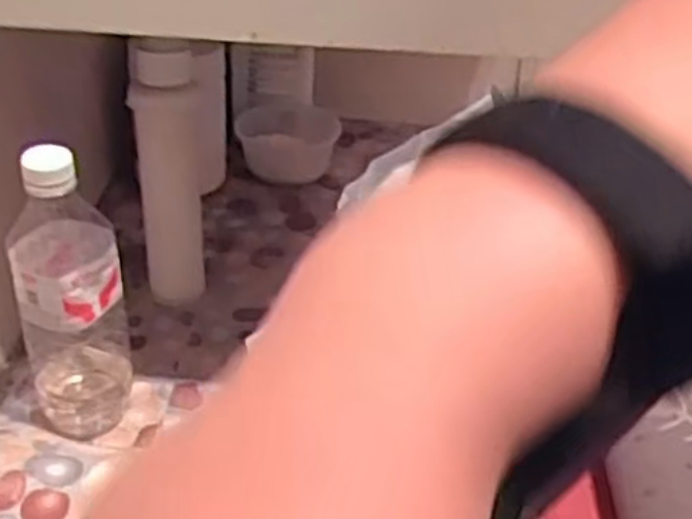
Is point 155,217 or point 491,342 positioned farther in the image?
point 155,217

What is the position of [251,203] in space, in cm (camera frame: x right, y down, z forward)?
(-10.4, -6.2, 106.0)

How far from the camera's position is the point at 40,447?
0.73m

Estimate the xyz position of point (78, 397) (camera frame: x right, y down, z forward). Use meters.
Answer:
(-0.208, 0.107, 0.743)

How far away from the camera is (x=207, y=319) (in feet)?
2.88

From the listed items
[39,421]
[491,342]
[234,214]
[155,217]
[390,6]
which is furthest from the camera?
[234,214]

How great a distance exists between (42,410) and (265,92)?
1.649 ft

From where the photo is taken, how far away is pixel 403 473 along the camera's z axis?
0.16m

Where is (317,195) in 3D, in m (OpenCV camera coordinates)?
(-0.032, -0.072, 1.089)

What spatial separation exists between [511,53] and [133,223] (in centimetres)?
42.3

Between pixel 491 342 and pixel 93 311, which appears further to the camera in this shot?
pixel 93 311

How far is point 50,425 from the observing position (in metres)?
0.74

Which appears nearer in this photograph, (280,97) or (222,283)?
(222,283)

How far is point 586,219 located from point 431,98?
109.3 cm

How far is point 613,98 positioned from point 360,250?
0.179 ft

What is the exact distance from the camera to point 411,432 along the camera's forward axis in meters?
0.16

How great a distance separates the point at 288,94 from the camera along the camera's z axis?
1115 mm

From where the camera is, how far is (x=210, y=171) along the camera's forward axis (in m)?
1.19

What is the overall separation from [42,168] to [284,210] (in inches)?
18.03

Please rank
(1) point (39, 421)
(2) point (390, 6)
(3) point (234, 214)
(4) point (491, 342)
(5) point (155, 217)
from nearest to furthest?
(4) point (491, 342) → (2) point (390, 6) → (1) point (39, 421) → (5) point (155, 217) → (3) point (234, 214)

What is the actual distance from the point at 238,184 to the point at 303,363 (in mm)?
931

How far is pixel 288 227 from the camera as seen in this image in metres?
1.03

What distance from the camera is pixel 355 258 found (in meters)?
0.18
